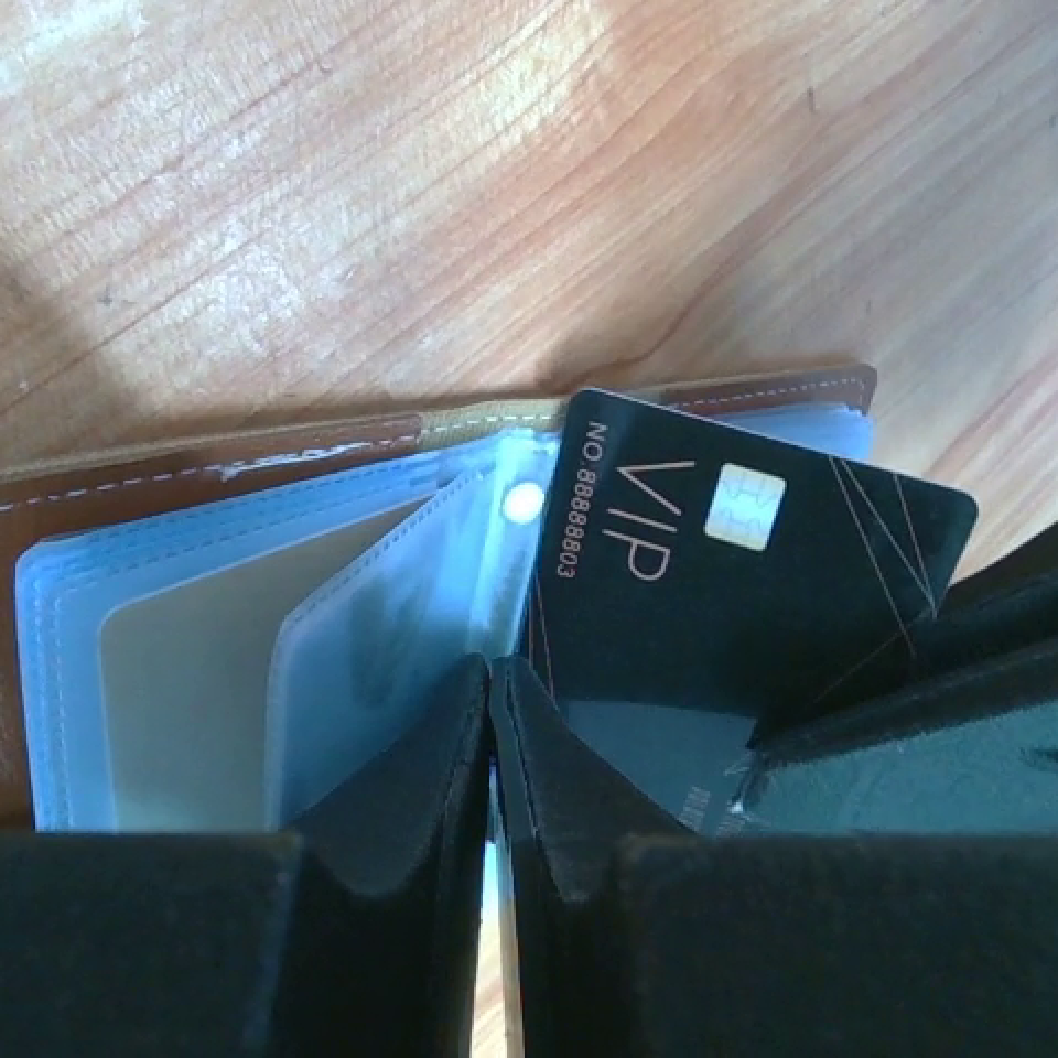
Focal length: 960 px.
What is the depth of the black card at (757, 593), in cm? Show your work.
Real size ≈ 5.3 cm
Edge pixels: (543, 535), (915, 636)
Size in pixels = sqrt((915 - 543)^2 + (636 - 535)^2) = 385 px
Depth = focal length * real size / size in pixels = 960 * 5.3 / 385 = 13.2 cm
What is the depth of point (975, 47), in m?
0.151
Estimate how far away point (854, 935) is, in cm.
3.1
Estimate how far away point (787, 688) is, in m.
0.134
